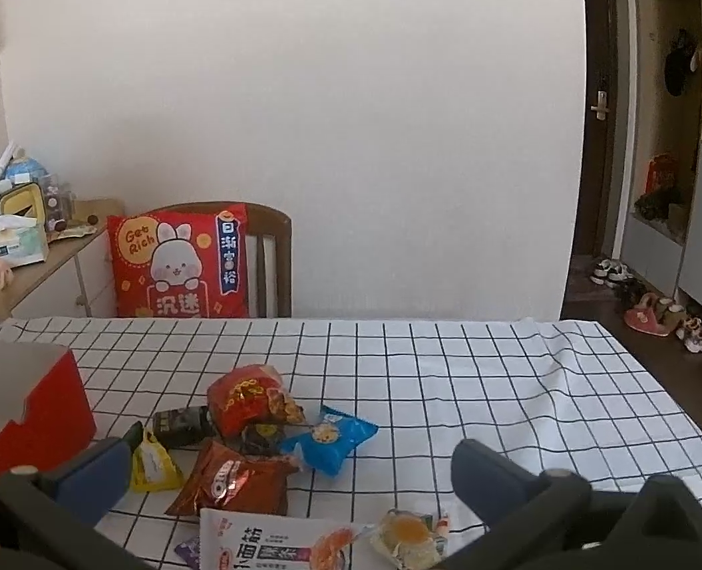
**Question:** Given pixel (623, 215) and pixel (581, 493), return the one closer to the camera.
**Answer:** Pixel (581, 493) is closer.

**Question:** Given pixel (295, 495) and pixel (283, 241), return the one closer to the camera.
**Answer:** Pixel (295, 495) is closer.

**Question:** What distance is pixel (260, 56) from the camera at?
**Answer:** It's roughly 1130 mm from the lens.

